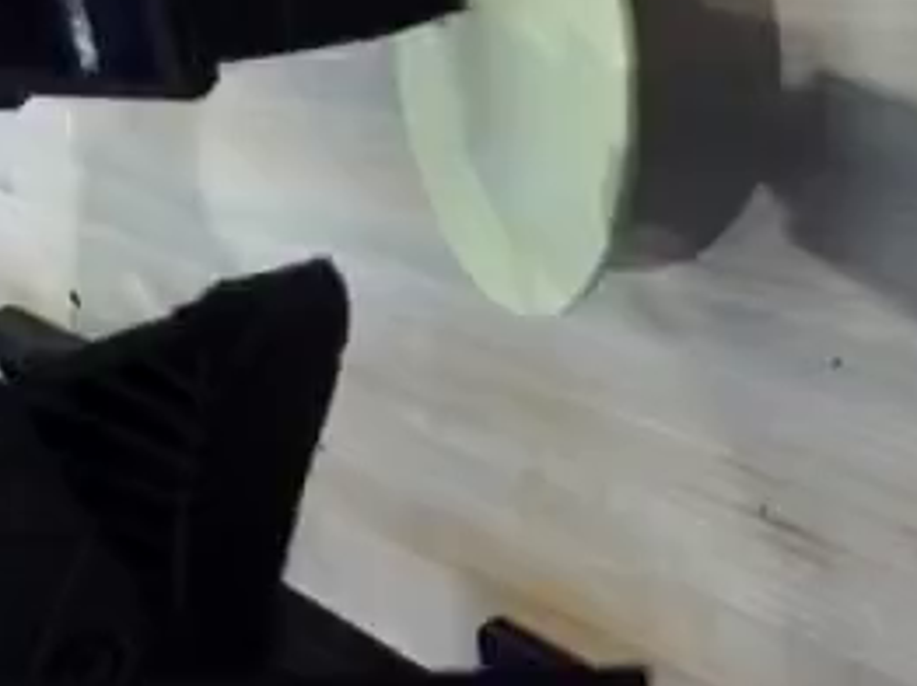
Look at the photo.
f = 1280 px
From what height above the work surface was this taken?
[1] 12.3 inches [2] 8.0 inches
[2]
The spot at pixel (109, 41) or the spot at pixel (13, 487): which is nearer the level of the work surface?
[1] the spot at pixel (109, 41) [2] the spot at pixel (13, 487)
[1]
